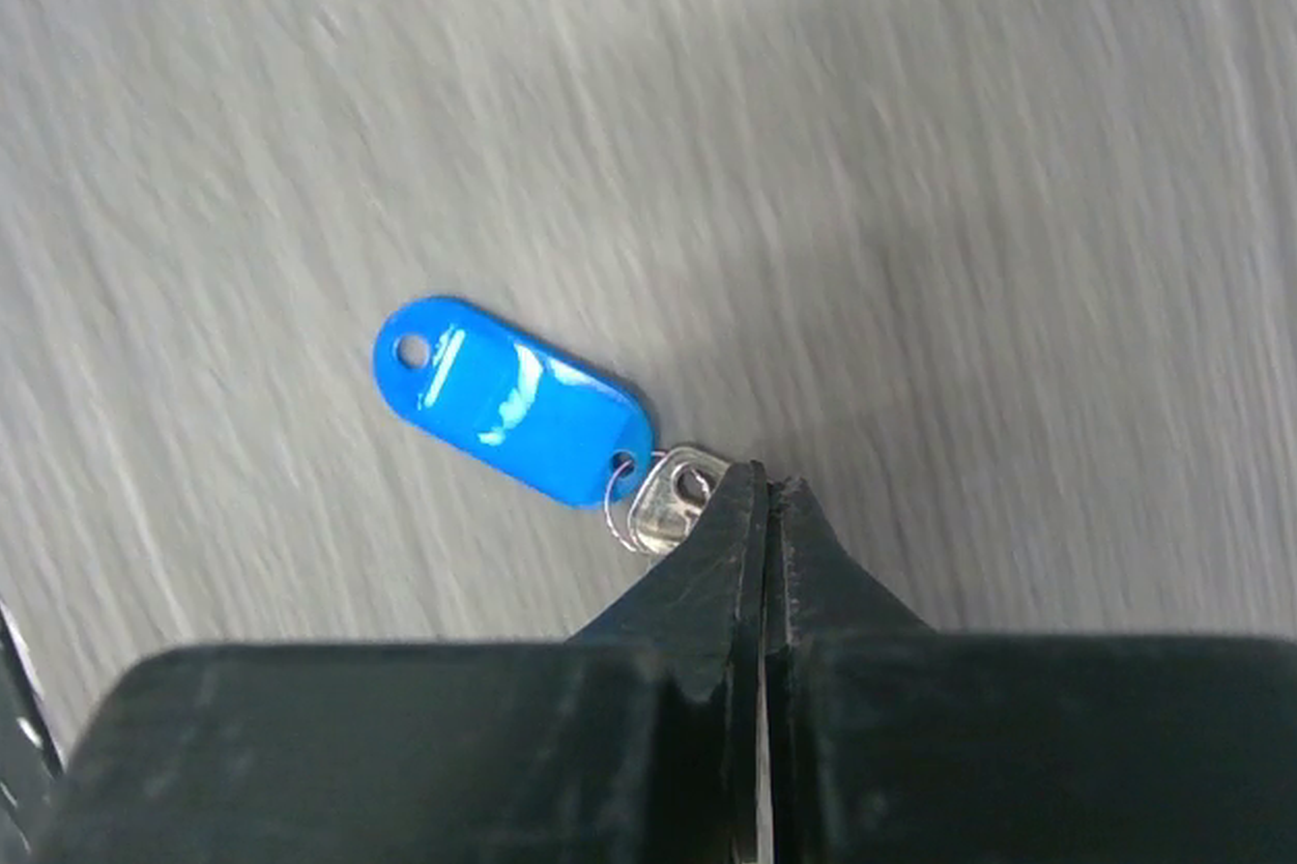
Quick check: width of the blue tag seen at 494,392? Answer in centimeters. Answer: Approx. 2.1 centimeters.
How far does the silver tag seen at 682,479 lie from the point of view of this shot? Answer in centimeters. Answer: Approx. 15.2 centimeters.
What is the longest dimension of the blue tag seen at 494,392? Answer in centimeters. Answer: Approx. 4.9 centimeters.
